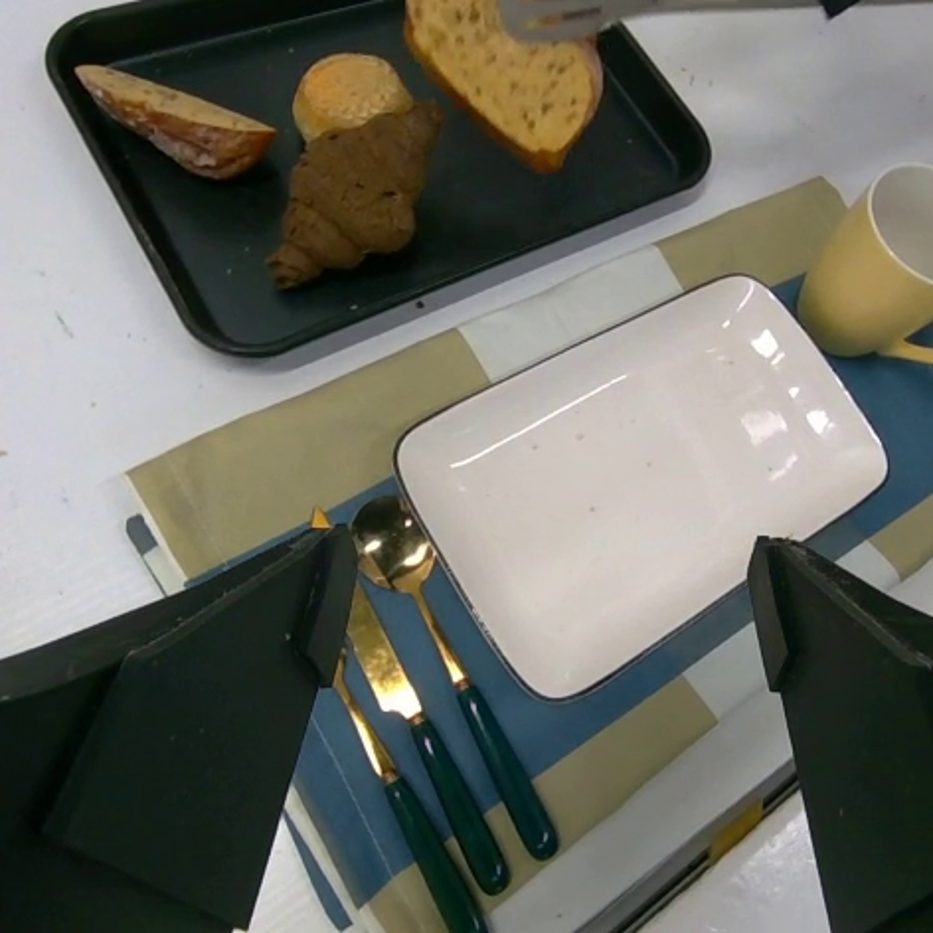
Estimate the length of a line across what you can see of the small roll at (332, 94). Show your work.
Actual span ≈ 6.2 cm
Endpoints: (292, 108), (395, 74)
Apparent span = sqrt((395 - 292)^2 + (108 - 74)^2) = 108 px
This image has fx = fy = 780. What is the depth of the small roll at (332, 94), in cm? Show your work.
Depth = focal length * actual span / apparent span = 780 * 6.2 / 108 = 44.8 cm
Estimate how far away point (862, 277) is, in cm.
42.2
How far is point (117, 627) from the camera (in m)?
0.10
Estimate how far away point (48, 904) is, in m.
0.07
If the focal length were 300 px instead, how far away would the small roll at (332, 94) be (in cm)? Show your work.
Depth = focal length * actual span / apparent span = 300 * 6.2 / 108 = 17.2 cm
